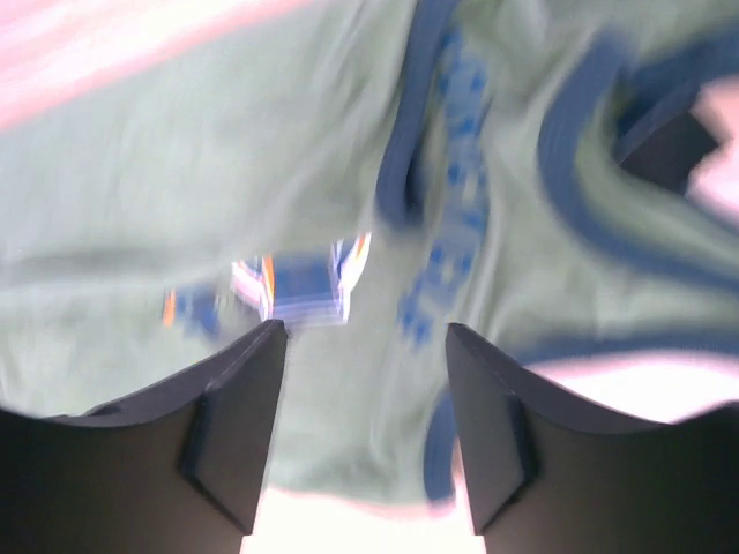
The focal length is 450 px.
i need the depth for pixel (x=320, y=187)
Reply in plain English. The camera is separated from pixel (x=320, y=187) by 28.0 centimeters.
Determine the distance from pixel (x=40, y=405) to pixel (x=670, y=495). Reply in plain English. The estimated distance from pixel (x=670, y=495) to pixel (x=40, y=405) is 49.5 centimeters.
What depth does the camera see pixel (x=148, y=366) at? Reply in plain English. The depth of pixel (x=148, y=366) is 35.3 centimeters.
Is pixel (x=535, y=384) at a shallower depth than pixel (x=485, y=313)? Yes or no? yes
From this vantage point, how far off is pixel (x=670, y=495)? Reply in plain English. The image puts pixel (x=670, y=495) at a depth of 4.4 centimeters.
